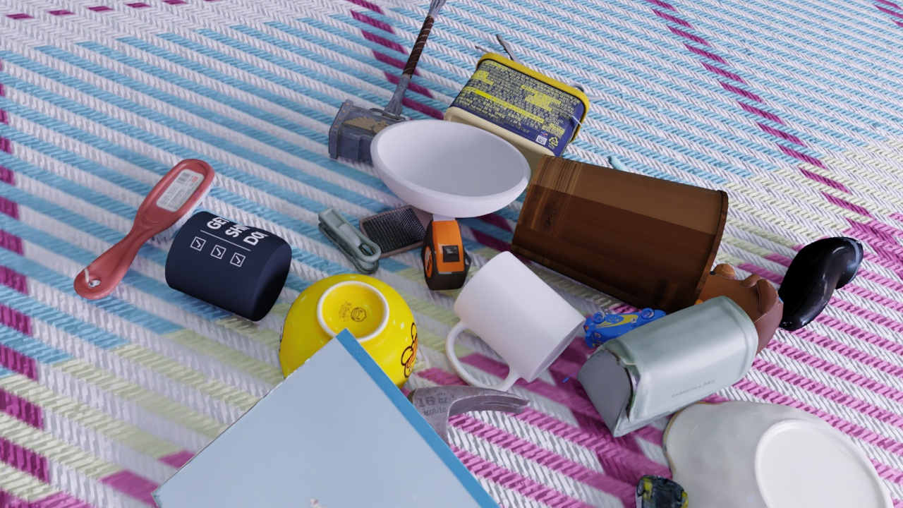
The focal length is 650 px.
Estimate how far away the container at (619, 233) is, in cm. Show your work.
Edge pixels: (517, 218), (715, 258)
True span parallel to the image plane ~ 19.2 cm
Apparent span = sqrt((715 - 517)**2 + (258 - 218)**2) = 202 px
Distance = focal length * true span / apparent span = 650 * 19.2 / 202 = 61.8 cm
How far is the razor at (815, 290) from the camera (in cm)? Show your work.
Edge pixels: (861, 243), (779, 327)
True span parallel to the image plane ~ 12.0 cm
Apparent span = sqrt((861 - 779)**2 + (327 - 243)**2) = 117 px
Distance = focal length * true span / apparent span = 650 * 12.0 / 117 = 66.7 cm
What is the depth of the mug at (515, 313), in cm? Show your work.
Edge pixels: (544, 282), (461, 377)
True span parallel to the image plane ~ 11.1 cm
Apparent span = sqrt((544 - 461)**2 + (377 - 282)**2) = 126 px
Distance = focal length * true span / apparent span = 650 * 11.1 / 126 = 57.3 cm
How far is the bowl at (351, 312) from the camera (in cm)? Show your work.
Edge pixels: (281, 334), (417, 334)
True span parallel to the image plane ~ 11.3 cm
Apparent span = 417 - 281 = 136 px
Distance = focal length * true span / apparent span = 650 * 11.3 / 136 = 54.0 cm
